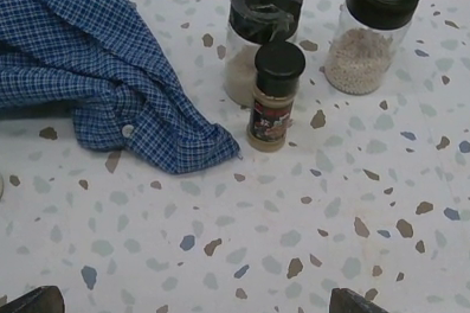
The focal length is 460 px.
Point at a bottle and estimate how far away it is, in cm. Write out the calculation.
Location: (377, 12)
Edges: (346, 2), (408, 27)
Span in pixels = sqrt((408 - 346)^2 + (27 - 2)^2) = 67 px
True span ≈ 6.0 cm
Distance from the camera = focal length * true span / span in pixels = 460 * 6.0 / 67 = 41.2 cm
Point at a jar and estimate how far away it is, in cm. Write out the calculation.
Location: (266, 0)
Edges: (229, 24), (296, 31)
Span in pixels = sqrt((296 - 229)^2 + (31 - 24)^2) = 67 px
True span ≈ 5.8 cm
Distance from the camera = focal length * true span / span in pixels = 460 * 5.8 / 67 = 39.8 cm
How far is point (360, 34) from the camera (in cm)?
42.1
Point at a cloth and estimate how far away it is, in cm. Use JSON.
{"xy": [17, 20], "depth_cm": 42.1}
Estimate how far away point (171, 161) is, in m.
0.430
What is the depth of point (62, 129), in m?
0.457
